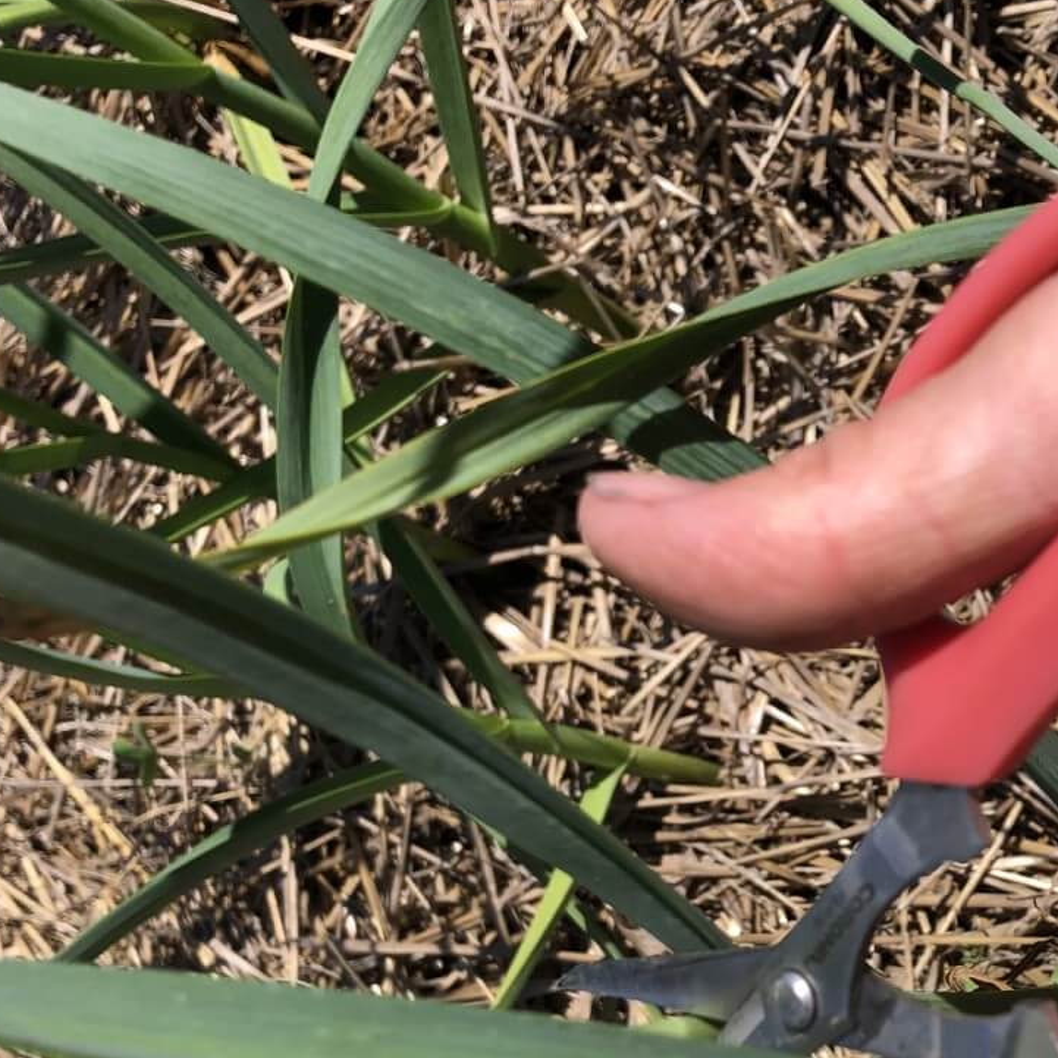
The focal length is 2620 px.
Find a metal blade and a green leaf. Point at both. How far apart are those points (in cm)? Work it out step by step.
Metal blade: pixel (851, 919), depth ≈ 34.2 cm
Green leaf: pixel (599, 392), depth ≈ 34.0 cm
Gap in the image plane ≈ 7.6 cm
Depth gap = 34.2 − 34.0 = 0.2 cm
Total distance = √(gap in the image plane² + depth gap²) = √(7.6² + 0.2²) = 7.6 cm
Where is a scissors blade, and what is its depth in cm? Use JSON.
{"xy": [963, 1039], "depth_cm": 33.1}
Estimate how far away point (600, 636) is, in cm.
50.7
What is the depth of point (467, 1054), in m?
0.266
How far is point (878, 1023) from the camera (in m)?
0.342
